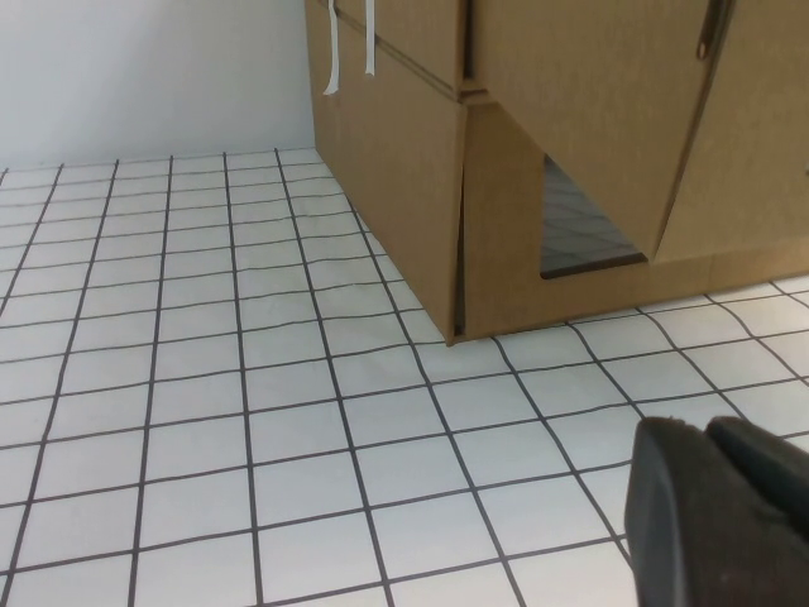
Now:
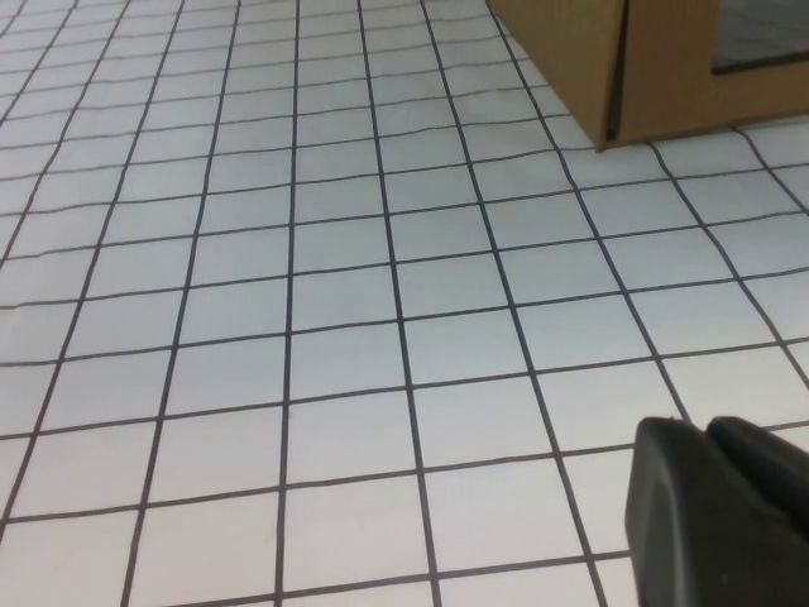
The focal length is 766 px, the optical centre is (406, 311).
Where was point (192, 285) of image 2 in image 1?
[36, 498]
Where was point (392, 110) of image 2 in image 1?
[256, 304]
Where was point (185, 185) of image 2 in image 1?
[37, 386]
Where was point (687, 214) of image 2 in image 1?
[527, 407]
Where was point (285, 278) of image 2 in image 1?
[135, 487]
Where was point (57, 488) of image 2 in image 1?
out of view
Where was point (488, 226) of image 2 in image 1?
[346, 423]
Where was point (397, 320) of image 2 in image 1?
[251, 530]
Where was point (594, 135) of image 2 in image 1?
[444, 331]
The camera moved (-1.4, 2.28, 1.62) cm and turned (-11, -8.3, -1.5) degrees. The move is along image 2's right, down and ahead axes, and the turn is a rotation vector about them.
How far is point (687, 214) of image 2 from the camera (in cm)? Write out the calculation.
In image 1: (527, 407)
Lens distortion: small
Corrected for the turn = (527, 407) rotated by (11, 8.3, 1.5) degrees = (643, 265)
Disparity in y = 265 - 214 = 51 px
Pixels from centre = 265 - 311 = -46 px
Depth = (focal length * move down - pixels from centre * move ahead) / disparity = (766 * 2.28 - (-46) * 1.62) / 51 = (1746.48 - (-74.52)) / 51 = 1821 / 51 = 35.7 cm
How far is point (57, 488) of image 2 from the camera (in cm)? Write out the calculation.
In image 1: out of view, so can't triangulate
Depth by eye ≈ 27.9 cm
